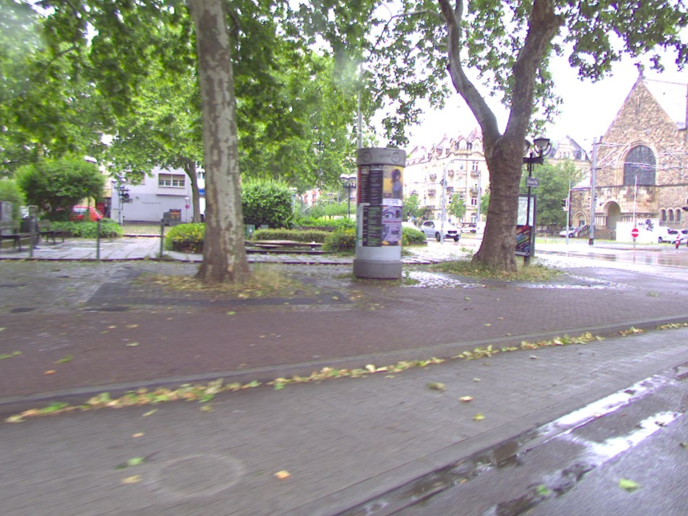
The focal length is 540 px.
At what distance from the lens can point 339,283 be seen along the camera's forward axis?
434 inches

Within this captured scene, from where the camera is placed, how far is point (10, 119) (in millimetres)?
14235

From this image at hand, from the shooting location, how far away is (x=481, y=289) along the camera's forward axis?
1080 centimetres

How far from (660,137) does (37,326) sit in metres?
77.0

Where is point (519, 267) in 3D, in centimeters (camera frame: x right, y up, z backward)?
(484, -24, -1508)

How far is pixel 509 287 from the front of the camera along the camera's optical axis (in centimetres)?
1152

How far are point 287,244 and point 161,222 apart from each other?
22.9 feet

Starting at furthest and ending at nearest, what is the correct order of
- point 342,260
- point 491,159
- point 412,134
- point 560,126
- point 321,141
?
point 321,141 → point 560,126 → point 412,134 → point 342,260 → point 491,159

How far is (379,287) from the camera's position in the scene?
34.0ft

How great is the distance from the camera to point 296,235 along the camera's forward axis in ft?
78.2

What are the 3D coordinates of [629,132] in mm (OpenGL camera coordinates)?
(38161, 16287, -72370)

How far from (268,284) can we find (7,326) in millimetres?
4192

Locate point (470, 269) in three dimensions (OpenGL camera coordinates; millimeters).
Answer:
(3252, -290, -13982)

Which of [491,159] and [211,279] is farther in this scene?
[491,159]

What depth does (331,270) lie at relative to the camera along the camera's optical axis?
1339 centimetres

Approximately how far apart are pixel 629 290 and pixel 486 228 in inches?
151

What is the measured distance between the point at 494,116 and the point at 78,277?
1066 cm

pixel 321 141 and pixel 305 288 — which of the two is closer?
pixel 305 288

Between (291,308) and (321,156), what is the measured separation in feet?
153

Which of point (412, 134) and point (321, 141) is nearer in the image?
point (412, 134)

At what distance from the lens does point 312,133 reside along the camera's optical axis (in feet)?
162

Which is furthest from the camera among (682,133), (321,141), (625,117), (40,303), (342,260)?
(625,117)

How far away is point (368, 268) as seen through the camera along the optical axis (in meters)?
11.6
